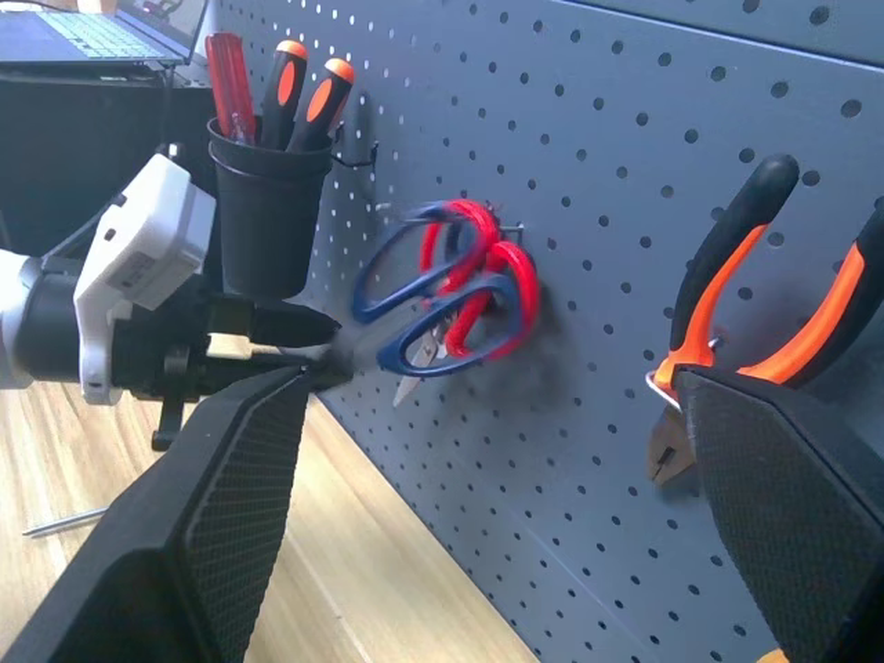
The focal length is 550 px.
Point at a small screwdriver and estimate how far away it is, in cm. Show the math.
Location: (321, 118)
Edges: (302, 151), (347, 62)
Span in the image = √((347 − 302)² + (151 − 62)²) = 100 px
Physical span ≈ 6.4 cm
Distance from the camera = focal length × physical span / span in the image = 550 × 6.4 / 100 = 35.2 cm
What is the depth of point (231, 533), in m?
0.069
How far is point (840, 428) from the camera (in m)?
0.072
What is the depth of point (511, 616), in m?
0.375
